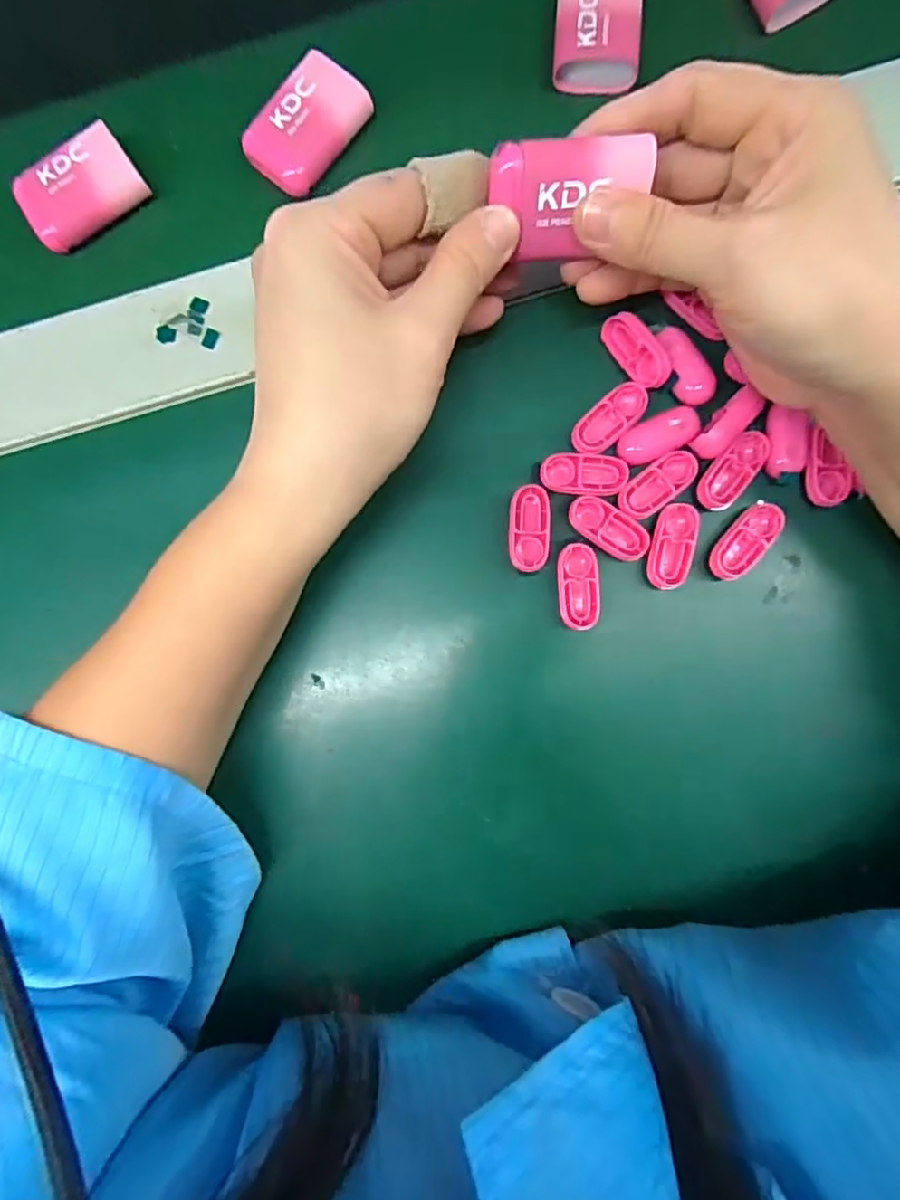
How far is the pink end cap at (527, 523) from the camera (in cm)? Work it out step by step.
Opposite edges: (529, 484), (529, 574)
Actual size ≈ 3.6 cm
Size in the image = 574 − 484 = 90 px
Focal length ≈ 590 px
Distance from the camera = focal length × actual size / size in the image = 590 × 3.6 / 90 = 23.6 cm
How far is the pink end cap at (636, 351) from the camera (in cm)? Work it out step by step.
Opposite edges: (610, 317), (662, 386)
Actual size ≈ 3.4 cm
Size in the image = √((662 − 610)² + (386 − 317)²) = 86 px
Distance from the camera = focal length × actual size / size in the image = 590 × 3.4 / 86 = 23.3 cm
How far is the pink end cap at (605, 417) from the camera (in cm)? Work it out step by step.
Opposite edges: (576, 452), (644, 387)
Actual size ≈ 3.8 cm
Size in the image = √((644 − 576)² + (452 − 387)²) = 94 px
Distance from the camera = focal length × actual size / size in the image = 590 × 3.8 / 94 = 23.9 cm
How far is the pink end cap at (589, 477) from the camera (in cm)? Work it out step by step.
Opposite edges: (539, 472), (629, 478)
Actual size ≈ 3.6 cm
Size in the image = √((629 − 539)² + (478 − 472)²) = 90 px
Distance from the camera = focal length × actual size / size in the image = 590 × 3.6 / 90 = 23.6 cm
